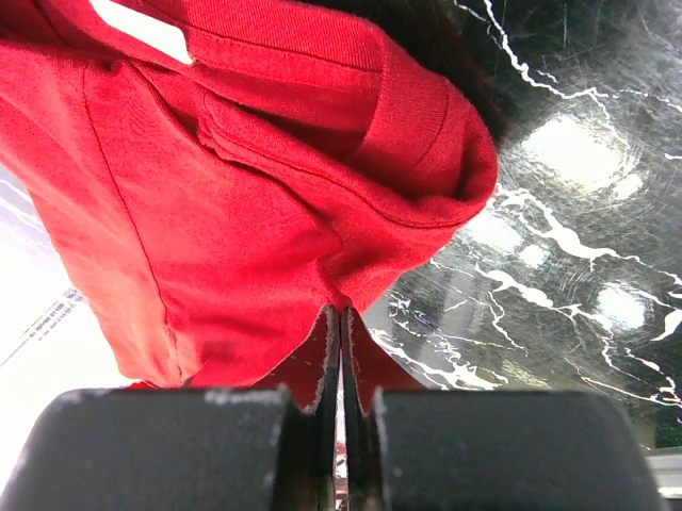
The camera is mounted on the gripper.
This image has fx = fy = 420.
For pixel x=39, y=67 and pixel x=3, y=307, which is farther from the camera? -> Pixel x=3, y=307.
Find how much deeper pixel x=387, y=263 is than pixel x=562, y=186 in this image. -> Roughly 41 mm.
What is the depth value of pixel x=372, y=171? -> Roughly 134 mm.
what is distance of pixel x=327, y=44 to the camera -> Roughly 118 mm.
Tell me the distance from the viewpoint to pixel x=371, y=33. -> Roughly 106 mm.
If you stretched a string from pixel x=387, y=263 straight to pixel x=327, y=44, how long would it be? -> Roughly 83 mm.
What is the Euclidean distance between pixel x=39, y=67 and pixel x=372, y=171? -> Roughly 127 mm.
